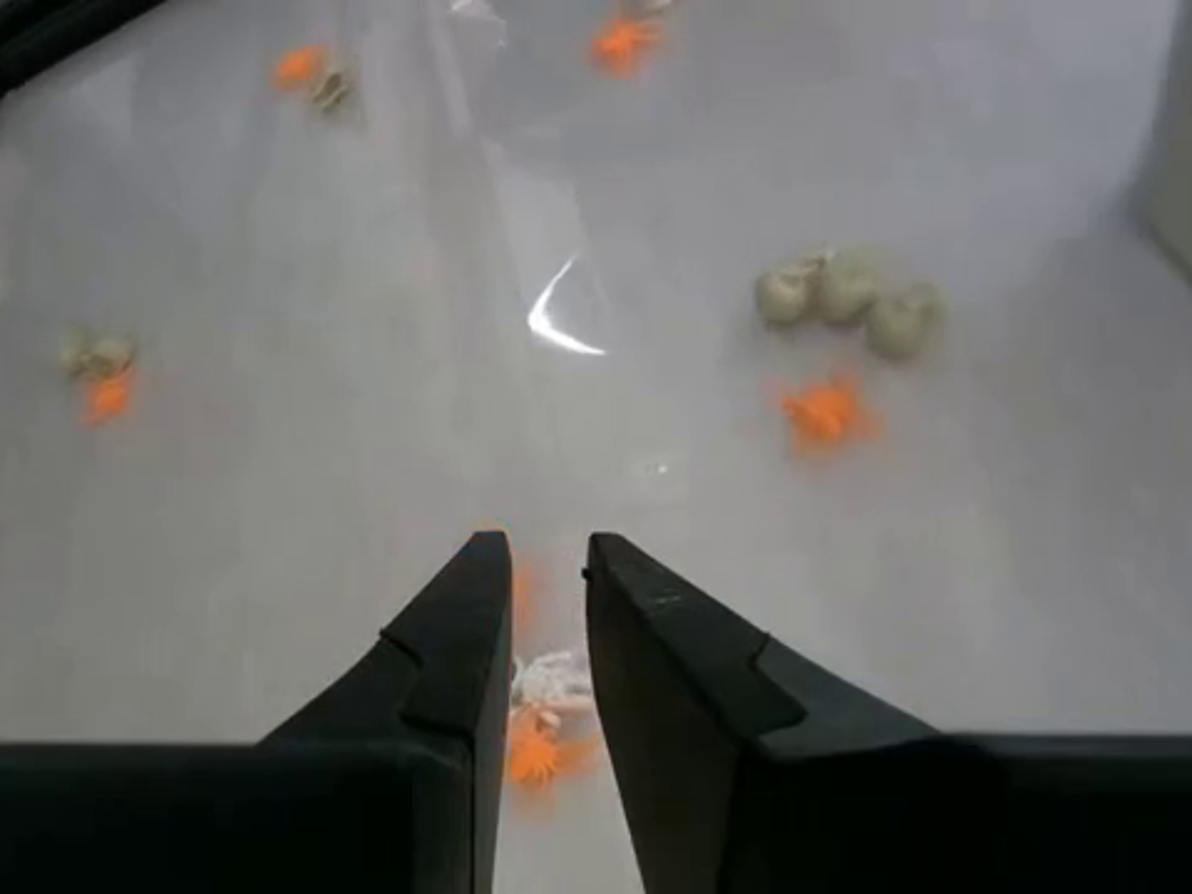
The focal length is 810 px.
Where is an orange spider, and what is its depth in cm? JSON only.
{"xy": [830, 420], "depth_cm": 22.9}
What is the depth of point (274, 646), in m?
0.270
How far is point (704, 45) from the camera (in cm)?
30.9
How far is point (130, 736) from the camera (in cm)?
27.6
